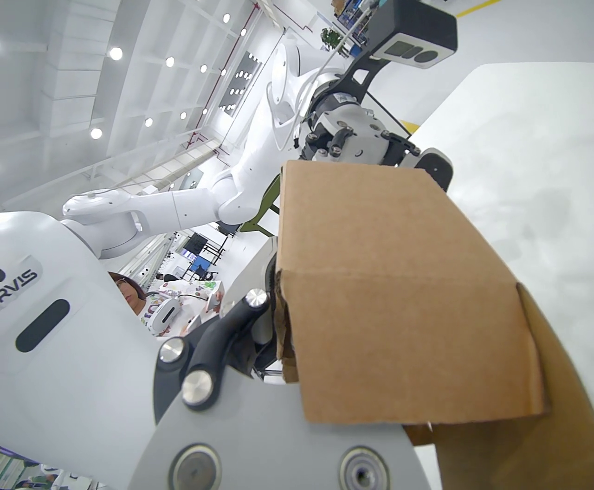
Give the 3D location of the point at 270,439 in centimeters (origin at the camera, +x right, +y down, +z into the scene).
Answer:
(-0.4, 4.7, 4.8)

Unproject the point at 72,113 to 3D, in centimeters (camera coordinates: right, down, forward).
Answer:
(-392.6, -219.1, 371.4)

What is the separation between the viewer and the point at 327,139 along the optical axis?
216mm

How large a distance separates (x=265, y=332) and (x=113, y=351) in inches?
14.36

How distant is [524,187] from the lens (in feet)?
0.82

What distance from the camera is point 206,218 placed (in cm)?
51.4

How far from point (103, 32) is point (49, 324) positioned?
17.796 ft

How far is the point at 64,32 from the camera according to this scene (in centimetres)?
280.9

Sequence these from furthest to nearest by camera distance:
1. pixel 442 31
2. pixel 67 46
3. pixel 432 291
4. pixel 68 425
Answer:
pixel 67 46 > pixel 68 425 > pixel 442 31 > pixel 432 291

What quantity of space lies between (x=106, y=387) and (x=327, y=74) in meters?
0.50

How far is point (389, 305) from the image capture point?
65mm

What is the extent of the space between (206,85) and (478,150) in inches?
304.46

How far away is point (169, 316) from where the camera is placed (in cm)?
93.4

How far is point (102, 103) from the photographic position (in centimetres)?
412.3

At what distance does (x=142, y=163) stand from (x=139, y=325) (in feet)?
22.98

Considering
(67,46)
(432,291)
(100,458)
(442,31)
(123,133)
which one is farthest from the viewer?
(123,133)

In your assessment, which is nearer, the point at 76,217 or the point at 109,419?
the point at 109,419

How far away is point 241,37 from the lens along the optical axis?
582.0 cm

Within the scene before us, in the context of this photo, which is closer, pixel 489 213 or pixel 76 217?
pixel 489 213

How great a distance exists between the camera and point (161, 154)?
6298 millimetres

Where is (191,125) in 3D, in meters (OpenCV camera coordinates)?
(-3.011, -3.346, 6.680)

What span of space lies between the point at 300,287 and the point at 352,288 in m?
0.02

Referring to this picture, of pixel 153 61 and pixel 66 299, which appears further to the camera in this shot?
pixel 153 61
